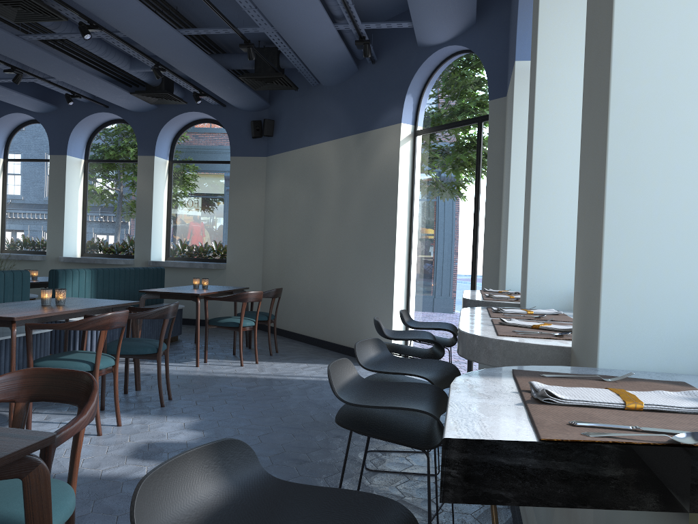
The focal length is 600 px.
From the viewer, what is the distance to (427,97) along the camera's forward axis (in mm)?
6576

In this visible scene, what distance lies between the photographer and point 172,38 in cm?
637

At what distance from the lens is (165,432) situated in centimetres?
399

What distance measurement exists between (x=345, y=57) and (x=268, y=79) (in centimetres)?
126

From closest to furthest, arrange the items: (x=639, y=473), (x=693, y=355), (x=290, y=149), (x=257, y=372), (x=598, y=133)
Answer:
(x=639, y=473), (x=693, y=355), (x=598, y=133), (x=257, y=372), (x=290, y=149)

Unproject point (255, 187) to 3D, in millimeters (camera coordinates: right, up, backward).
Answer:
(-1447, 1150, -9398)

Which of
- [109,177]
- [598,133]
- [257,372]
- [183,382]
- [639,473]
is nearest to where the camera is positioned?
[639,473]

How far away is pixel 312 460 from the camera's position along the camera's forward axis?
140 inches

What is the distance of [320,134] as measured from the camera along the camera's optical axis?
8.04 metres

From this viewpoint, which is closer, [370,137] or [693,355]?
[693,355]

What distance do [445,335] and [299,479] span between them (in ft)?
10.8

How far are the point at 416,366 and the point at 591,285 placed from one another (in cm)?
135

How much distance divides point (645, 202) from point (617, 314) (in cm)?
24

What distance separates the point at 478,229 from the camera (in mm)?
5890

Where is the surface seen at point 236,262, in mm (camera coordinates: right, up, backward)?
(-1755, -5, -9464)

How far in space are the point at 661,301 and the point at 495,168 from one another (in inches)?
171

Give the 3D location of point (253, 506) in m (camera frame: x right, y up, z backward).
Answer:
(-0.18, -0.46, -1.13)

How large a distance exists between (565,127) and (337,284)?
16.4 ft

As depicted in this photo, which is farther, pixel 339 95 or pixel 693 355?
pixel 339 95

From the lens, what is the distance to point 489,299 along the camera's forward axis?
10.9 ft

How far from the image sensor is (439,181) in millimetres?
6377

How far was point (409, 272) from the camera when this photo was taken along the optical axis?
6.73 m

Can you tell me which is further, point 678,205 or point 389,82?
point 389,82
